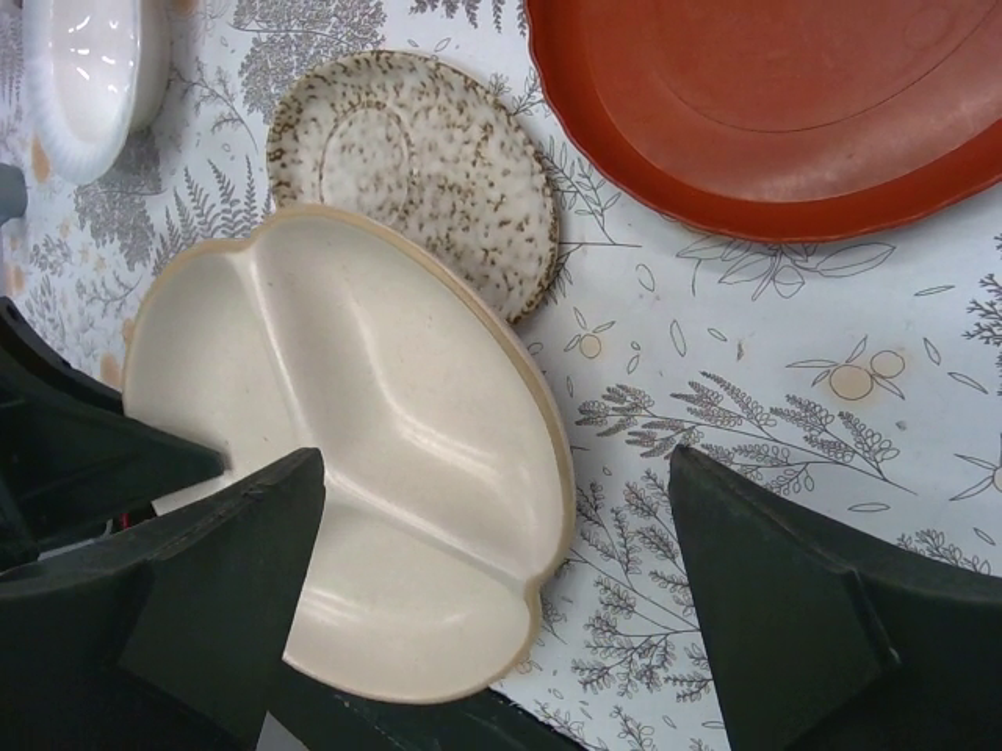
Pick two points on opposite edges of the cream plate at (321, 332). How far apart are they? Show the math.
Physical size ≈ 19.9 cm
Opposite edges: (190, 252), (528, 646)
Size in pixels = √((528 − 190)² + (646 − 252)²) = 519 px
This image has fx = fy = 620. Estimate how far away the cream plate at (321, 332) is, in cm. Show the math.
Depth = focal length × physical size ÷ size in pixels = 620 × 19.9 ÷ 519 = 23.8 cm
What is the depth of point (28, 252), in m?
0.59
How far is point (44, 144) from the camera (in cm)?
43.8
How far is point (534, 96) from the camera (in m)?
0.24
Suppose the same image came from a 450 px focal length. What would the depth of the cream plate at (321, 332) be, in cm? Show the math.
Depth = focal length × physical size ÷ size in pixels = 450 × 19.9 ÷ 519 = 17.3 cm
